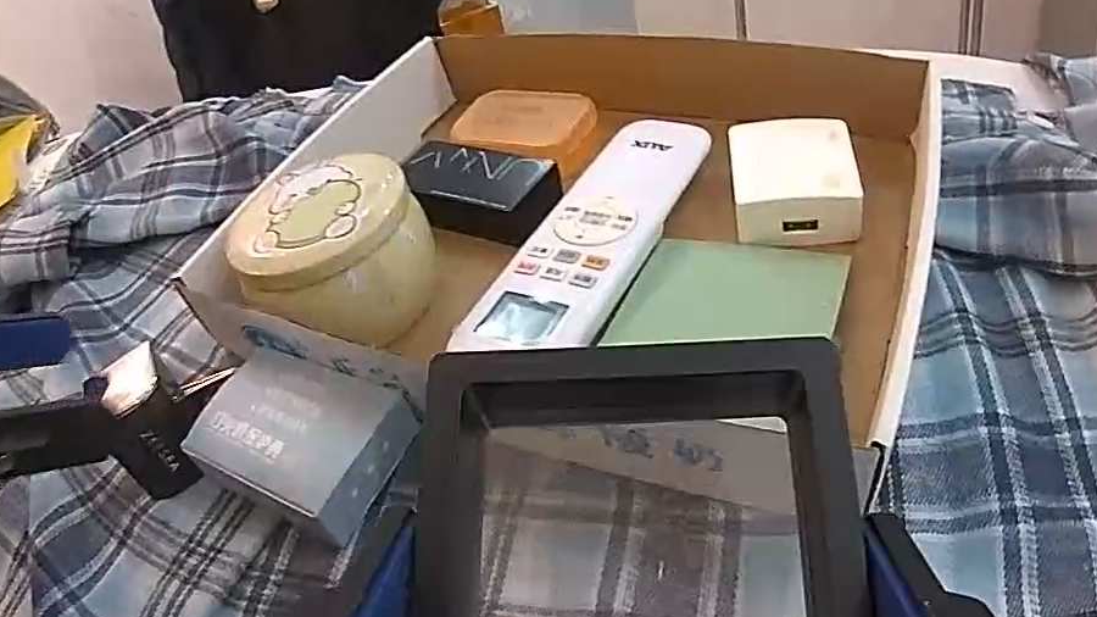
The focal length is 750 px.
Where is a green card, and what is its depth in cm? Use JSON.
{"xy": [699, 290], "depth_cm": 24.4}
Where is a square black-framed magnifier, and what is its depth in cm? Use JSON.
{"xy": [516, 395], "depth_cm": 12.8}
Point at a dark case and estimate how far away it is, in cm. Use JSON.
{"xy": [475, 192], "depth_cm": 27.9}
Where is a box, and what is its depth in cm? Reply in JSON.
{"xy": [638, 76], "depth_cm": 31.6}
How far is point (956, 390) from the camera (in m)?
0.206
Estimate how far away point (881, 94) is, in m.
0.278
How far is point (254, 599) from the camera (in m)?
0.187
